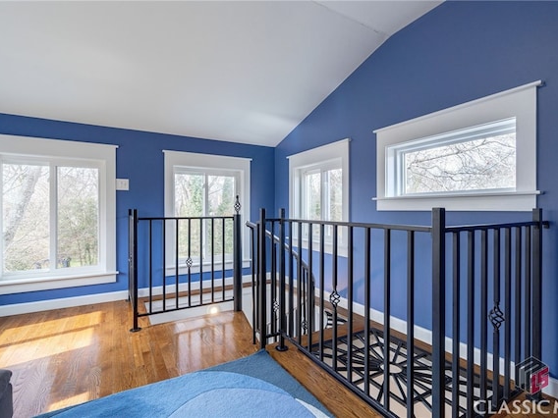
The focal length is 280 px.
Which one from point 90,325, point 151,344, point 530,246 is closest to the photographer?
point 530,246

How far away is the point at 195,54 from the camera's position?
236 centimetres

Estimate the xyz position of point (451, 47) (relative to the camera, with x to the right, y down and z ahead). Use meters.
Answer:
(1.25, -1.17, 2.04)

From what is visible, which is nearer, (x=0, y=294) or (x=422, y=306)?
(x=422, y=306)

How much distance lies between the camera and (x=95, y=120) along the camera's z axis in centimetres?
305

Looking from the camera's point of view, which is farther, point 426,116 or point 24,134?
point 24,134

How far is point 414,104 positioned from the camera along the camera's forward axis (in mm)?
2308

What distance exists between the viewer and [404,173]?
2.53 metres

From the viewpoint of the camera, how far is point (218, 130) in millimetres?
3558

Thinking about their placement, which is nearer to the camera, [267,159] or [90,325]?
[90,325]

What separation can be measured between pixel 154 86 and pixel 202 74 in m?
0.49

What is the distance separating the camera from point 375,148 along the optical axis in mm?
2634

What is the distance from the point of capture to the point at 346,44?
249 centimetres

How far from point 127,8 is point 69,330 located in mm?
2580

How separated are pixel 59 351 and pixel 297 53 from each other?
3.02m

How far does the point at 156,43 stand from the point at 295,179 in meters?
2.14

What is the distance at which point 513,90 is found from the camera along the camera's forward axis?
1.71 metres

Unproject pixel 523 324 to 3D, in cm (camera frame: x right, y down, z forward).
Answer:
(150, 71, 172)

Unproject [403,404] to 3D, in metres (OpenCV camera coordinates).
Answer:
(0.69, 1.08, 1.55)

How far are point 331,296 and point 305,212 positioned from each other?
2.38 metres

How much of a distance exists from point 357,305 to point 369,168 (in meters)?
1.37

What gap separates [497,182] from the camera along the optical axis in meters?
1.91

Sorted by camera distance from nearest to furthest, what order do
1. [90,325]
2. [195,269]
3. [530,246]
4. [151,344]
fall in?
[530,246], [151,344], [90,325], [195,269]
